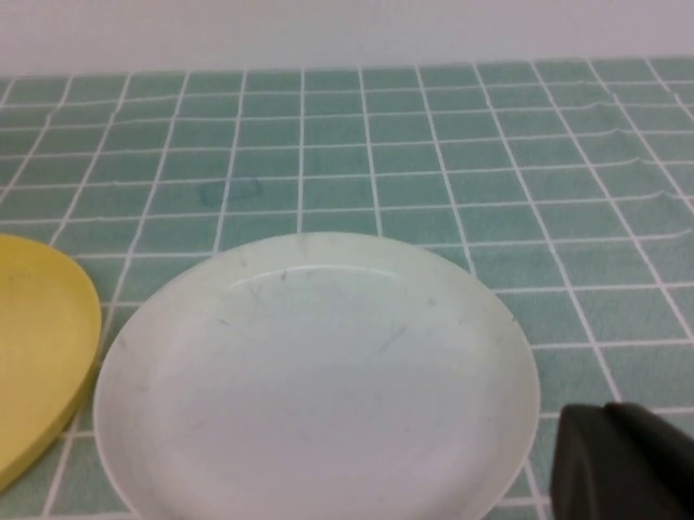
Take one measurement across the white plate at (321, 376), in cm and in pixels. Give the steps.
Actual span: about 19.7 cm
Edges: (100, 376), (537, 376)
Span in pixels = 537 - 100 = 437 px
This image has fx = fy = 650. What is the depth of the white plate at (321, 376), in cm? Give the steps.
Depth = focal length * actual span / span in pixels = 650 * 19.7 / 437 = 29.3 cm
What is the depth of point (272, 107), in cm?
54.0
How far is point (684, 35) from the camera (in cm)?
59.4
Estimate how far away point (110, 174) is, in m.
0.465
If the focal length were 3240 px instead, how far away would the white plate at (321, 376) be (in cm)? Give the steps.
Depth = focal length * actual span / span in pixels = 3240 * 19.7 / 437 = 146.1 cm
